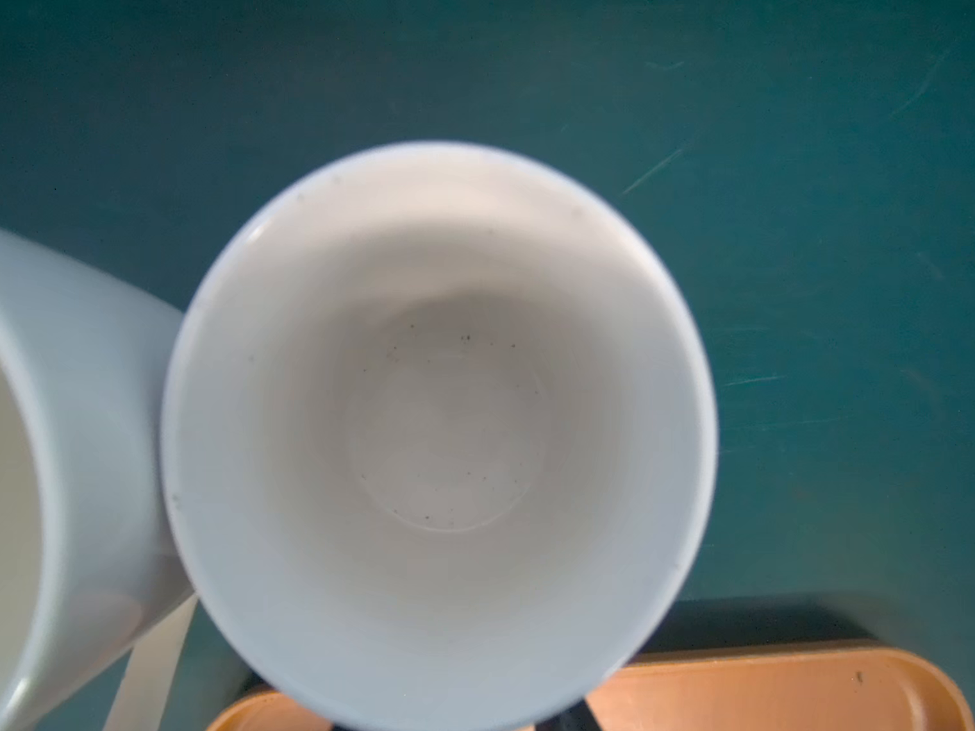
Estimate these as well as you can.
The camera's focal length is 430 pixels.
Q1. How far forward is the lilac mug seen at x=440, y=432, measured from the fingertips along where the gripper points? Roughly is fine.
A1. 6 centimeters in the pointing direction.

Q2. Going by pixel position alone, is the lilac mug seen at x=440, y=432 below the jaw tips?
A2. No.

